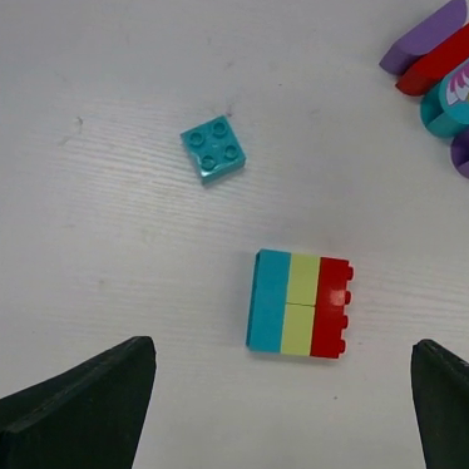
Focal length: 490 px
- If a spotlight sweeping sideways lit the small teal brick @ (212, 148) first and then the striped block @ (300, 305), which way was it moving, left or right?
1: left
2: right
- 2: right
- If image x increased to the left instead, would the x of the small teal brick @ (212, 148) minus the x of the striped block @ (300, 305) be positive or negative?
1: positive
2: negative
- 1: positive
- Zoomed in at the top of this image and scrolling down, which of the small teal brick @ (212, 148) or the striped block @ (300, 305) comes into view first?
1: the small teal brick
2: the striped block
- 1: the small teal brick
